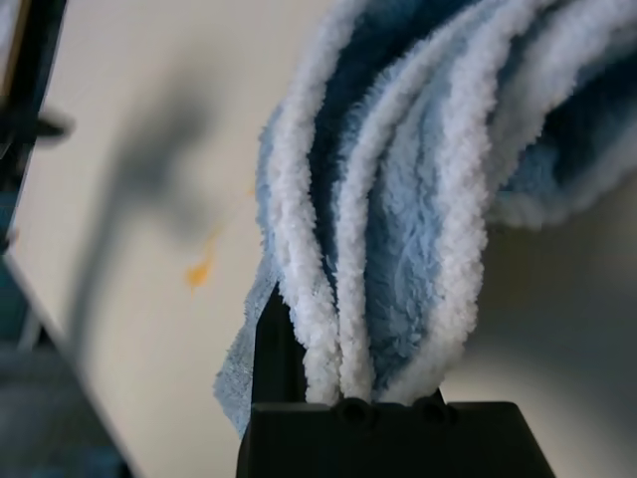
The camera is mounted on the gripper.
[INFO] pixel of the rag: (x=398, y=198)
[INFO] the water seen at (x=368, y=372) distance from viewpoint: No water in view
